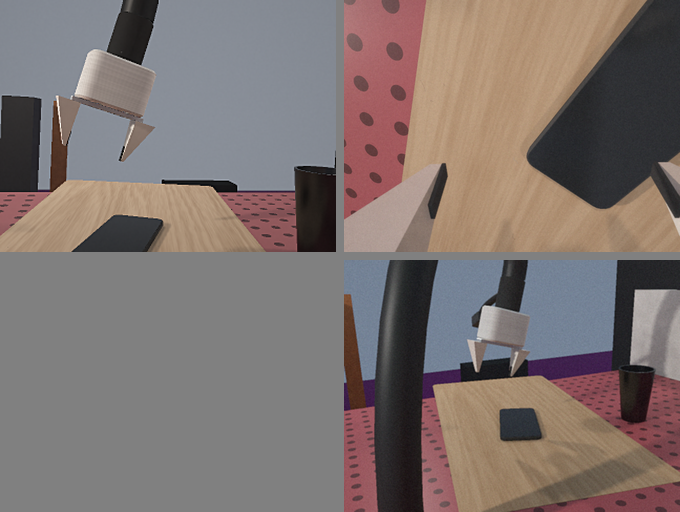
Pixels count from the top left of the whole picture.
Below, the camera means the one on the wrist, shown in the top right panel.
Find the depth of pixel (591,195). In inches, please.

Estimated at 9.2 inches.

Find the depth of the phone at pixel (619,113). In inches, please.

Estimated at 7.7 inches.

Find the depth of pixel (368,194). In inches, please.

Estimated at 12.8 inches.

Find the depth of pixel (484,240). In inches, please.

Estimated at 12.1 inches.

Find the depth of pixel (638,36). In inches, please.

Estimated at 6.7 inches.

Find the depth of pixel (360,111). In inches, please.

Estimated at 10.6 inches.

